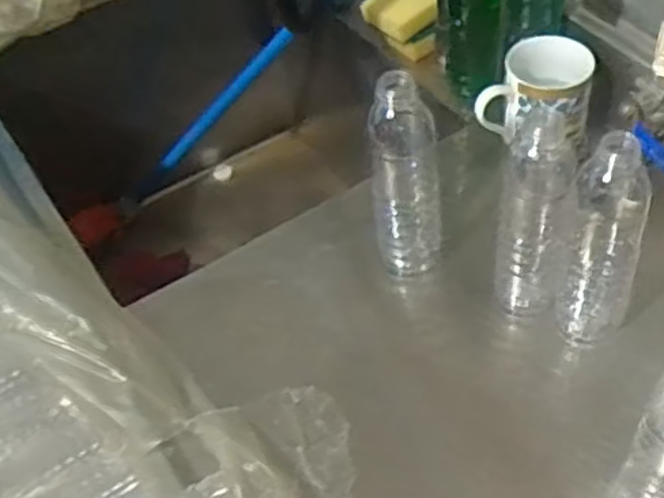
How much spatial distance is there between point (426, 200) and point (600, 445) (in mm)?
271

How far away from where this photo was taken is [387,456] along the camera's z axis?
2.195 feet

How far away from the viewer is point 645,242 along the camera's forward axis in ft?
2.50

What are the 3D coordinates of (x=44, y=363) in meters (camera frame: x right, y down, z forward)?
(-0.234, 0.096, 0.664)

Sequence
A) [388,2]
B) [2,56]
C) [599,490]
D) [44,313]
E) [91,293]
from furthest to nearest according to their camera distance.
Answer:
[2,56], [388,2], [91,293], [44,313], [599,490]

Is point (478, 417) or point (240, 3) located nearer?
point (478, 417)

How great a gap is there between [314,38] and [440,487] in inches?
28.23

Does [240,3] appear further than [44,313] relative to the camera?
Yes

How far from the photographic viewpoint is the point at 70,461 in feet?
3.04

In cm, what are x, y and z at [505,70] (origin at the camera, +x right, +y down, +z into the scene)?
(17.8, -18.2, 77.7)

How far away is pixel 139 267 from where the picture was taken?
122.1 cm

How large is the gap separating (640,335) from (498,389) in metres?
0.14

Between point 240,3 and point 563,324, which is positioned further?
point 240,3

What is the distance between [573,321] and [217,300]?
0.33m

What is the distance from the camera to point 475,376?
69.8 centimetres

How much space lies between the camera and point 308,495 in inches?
24.04

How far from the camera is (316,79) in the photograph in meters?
1.22

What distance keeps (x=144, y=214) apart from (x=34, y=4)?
324 mm

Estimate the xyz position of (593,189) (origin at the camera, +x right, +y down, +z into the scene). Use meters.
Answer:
(0.194, -0.044, 0.550)

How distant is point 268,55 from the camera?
1123mm

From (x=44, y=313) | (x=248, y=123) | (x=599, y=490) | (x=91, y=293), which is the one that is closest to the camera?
(x=599, y=490)

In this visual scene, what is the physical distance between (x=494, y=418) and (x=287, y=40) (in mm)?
665

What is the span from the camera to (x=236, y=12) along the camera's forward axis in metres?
1.33
